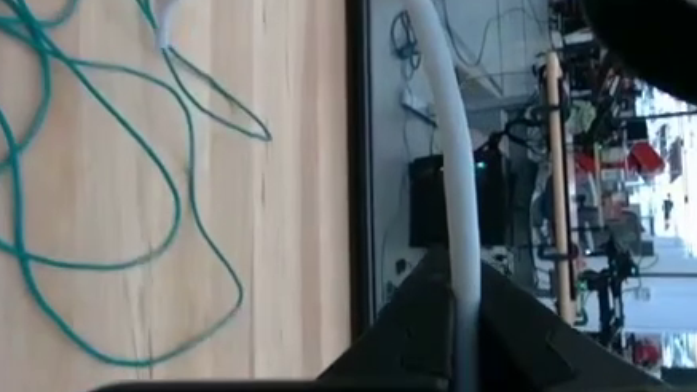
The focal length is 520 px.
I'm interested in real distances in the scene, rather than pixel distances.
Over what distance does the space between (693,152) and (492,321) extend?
12.044ft

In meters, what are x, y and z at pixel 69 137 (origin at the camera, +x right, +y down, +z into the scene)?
(-0.131, -0.028, 0.259)

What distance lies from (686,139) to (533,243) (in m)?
1.510

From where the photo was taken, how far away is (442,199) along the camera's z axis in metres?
2.554

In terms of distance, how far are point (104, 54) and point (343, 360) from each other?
264mm

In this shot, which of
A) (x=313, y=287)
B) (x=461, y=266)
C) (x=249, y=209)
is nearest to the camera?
(x=461, y=266)

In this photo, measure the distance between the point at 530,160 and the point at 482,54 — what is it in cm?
174.0

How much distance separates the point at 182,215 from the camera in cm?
31.7

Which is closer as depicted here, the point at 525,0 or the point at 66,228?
the point at 66,228

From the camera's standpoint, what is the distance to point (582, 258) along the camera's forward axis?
92.06 inches

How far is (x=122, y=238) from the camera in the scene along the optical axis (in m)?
0.282

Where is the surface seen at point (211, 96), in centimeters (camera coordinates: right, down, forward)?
(-8.7, -6.5, 34.3)

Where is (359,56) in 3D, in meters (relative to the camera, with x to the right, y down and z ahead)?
(0.012, -0.137, 0.505)

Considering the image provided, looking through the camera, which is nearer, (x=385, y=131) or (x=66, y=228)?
(x=66, y=228)

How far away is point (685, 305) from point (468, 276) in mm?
4032

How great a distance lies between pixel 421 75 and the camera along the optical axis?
9.434ft

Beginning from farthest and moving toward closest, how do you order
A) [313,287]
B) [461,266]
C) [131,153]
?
1. [313,287]
2. [131,153]
3. [461,266]

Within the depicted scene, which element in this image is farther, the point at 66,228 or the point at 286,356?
the point at 286,356

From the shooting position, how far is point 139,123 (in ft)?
0.964

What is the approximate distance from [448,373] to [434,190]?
255.1 centimetres

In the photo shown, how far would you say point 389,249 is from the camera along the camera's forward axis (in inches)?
93.33

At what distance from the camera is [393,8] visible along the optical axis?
8.422 feet

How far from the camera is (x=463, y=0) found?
3631mm
